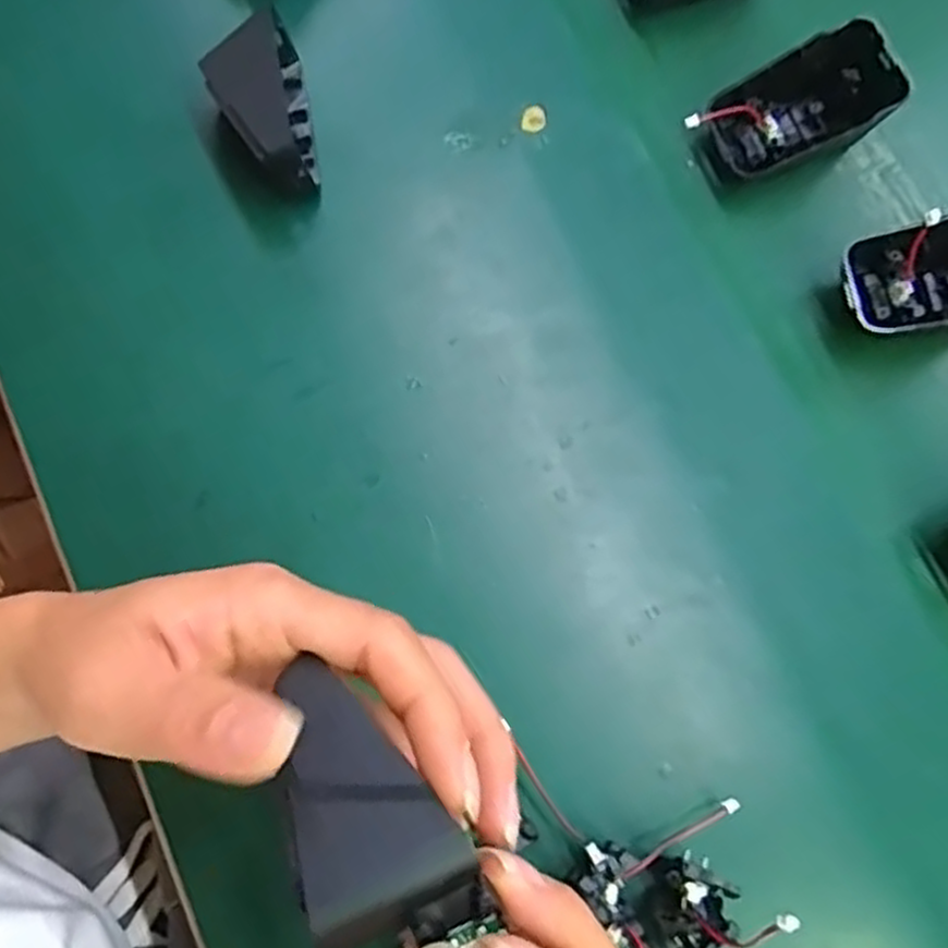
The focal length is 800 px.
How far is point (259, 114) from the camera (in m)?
0.325
